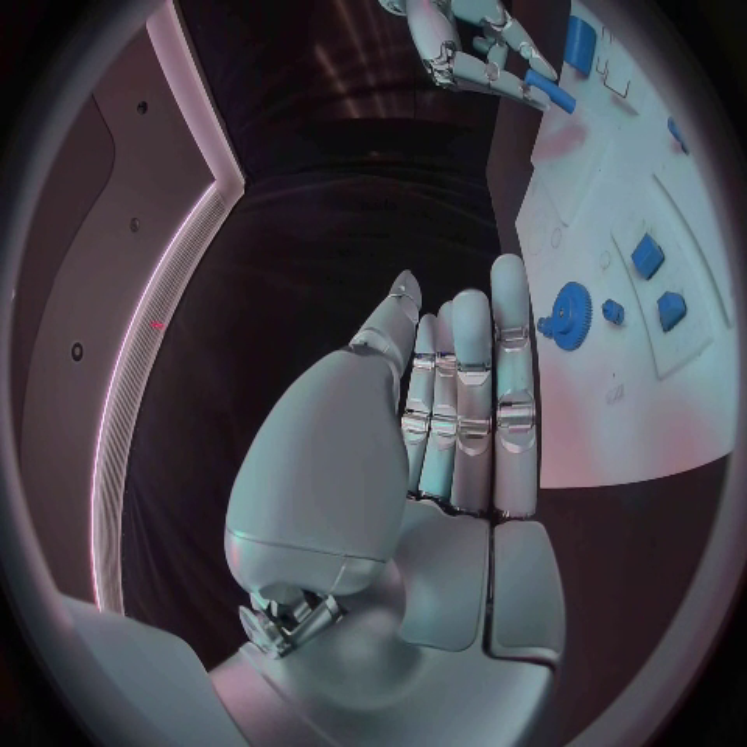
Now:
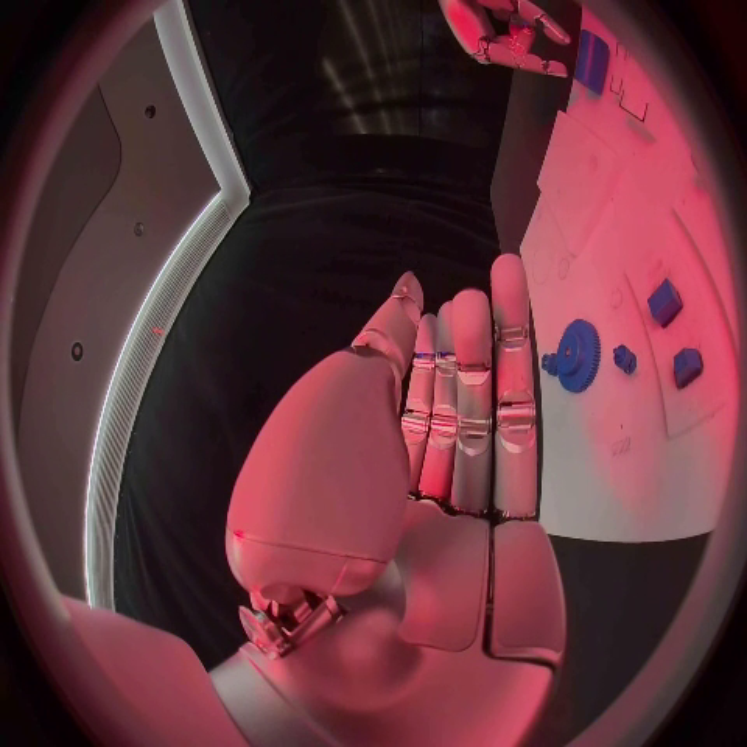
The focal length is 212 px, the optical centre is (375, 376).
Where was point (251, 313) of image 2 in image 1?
[250, 300]
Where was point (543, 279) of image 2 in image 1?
[538, 250]
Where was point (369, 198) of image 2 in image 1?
[365, 181]
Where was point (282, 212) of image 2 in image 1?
[278, 199]
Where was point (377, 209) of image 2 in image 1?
[373, 192]
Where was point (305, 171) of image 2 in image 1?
[300, 158]
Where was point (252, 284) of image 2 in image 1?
[251, 271]
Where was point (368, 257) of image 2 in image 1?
[365, 239]
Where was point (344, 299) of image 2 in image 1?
[343, 281]
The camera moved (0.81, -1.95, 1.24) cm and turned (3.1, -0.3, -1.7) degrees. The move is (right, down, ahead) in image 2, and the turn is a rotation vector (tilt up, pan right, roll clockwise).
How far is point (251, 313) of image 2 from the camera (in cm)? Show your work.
Match in image 1: (250, 300)
Lens distortion: too large to triangulate
Depth ≈ 87.5 cm
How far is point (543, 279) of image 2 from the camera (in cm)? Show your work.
Match in image 1: (538, 250)
Lens distortion: too large to triangulate
Depth ≈ 23.1 cm
